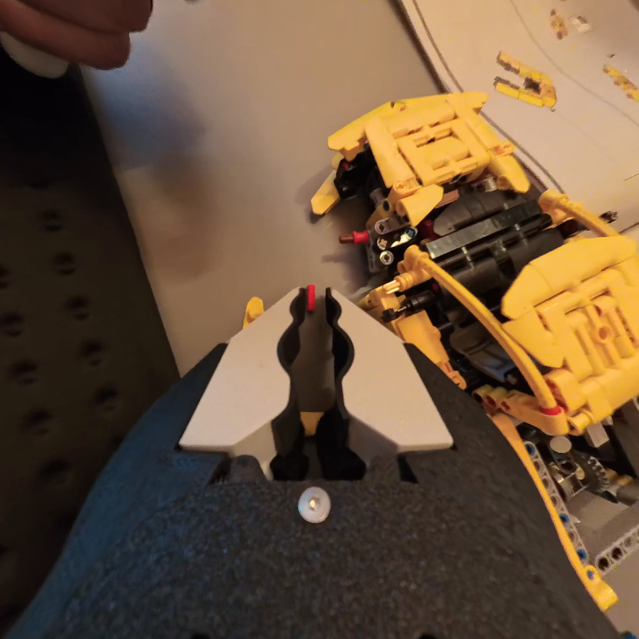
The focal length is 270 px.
The distance between the lens and pixel 409,634 is 3.6 centimeters.
Pixel 497,349 lies at roughly 12.3 centimeters from the camera.
The estimated depth of pixel 89,529 from the camera is 4.9 centimeters.
